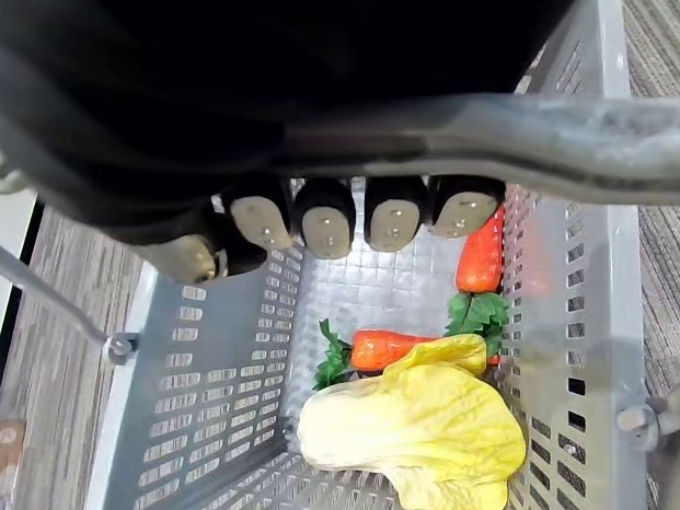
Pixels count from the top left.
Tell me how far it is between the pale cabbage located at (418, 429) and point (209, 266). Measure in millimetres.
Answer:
234 millimetres
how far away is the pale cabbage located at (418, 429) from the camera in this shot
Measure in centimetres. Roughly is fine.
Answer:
26 centimetres
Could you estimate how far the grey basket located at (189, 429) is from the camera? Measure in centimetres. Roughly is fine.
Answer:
24 centimetres
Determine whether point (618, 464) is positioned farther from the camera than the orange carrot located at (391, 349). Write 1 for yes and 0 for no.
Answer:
0
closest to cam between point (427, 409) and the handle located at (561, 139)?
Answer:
the handle located at (561, 139)
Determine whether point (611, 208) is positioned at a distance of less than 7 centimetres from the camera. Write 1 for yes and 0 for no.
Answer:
0
